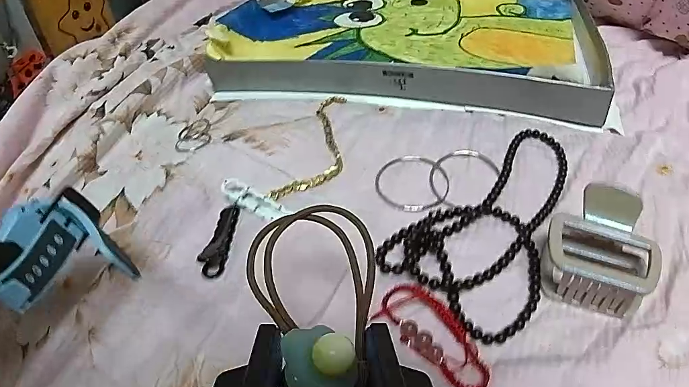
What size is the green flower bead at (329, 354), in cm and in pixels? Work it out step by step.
Physical size ≈ 1.2 cm
Opposite edges: (311, 354), (355, 354)
Apparent size = 355 − 311 = 44 px
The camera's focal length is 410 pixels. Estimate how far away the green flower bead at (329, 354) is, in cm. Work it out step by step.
Depth = focal length × physical size ÷ apparent size = 410 × 1.2 ÷ 44 = 11.2 cm
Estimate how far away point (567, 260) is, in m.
0.16
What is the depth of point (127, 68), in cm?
42.3
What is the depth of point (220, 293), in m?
0.21
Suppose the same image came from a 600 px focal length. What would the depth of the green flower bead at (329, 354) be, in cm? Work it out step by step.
Depth = focal length × physical size ÷ apparent size = 600 × 1.2 ÷ 44 = 16.4 cm
